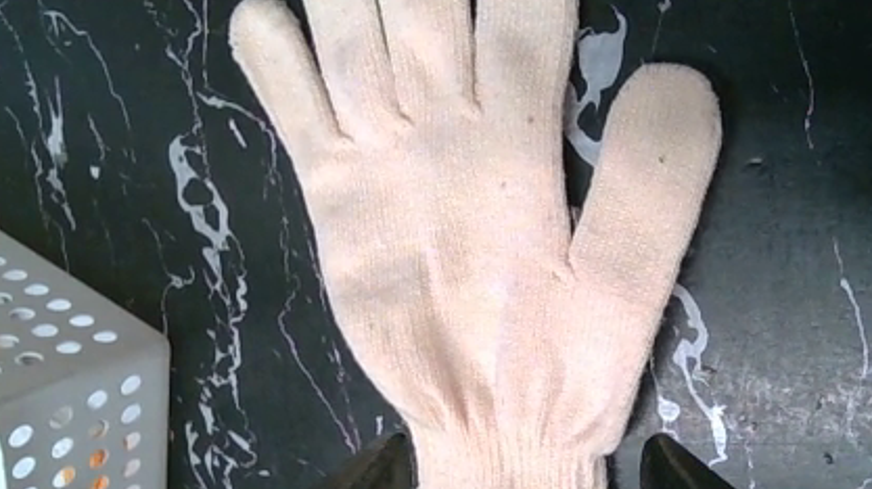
Q: Please say if the shallow white perforated plastic basket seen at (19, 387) is on the left or right of the tool.
A: left
Q: Give the along-axis distance from the fingertip plane to the shallow white perforated plastic basket. I need it in m.
A: 0.093
Q: Need depth of the cream glove seen at (498, 327) from the camera. I need it in m.
A: 0.247
